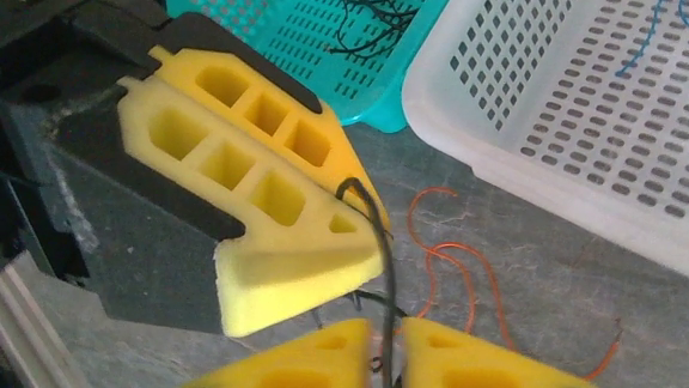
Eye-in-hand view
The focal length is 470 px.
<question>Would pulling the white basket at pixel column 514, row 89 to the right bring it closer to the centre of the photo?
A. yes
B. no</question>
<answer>B.</answer>
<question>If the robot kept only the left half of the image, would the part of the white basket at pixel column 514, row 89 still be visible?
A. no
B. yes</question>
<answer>A.</answer>
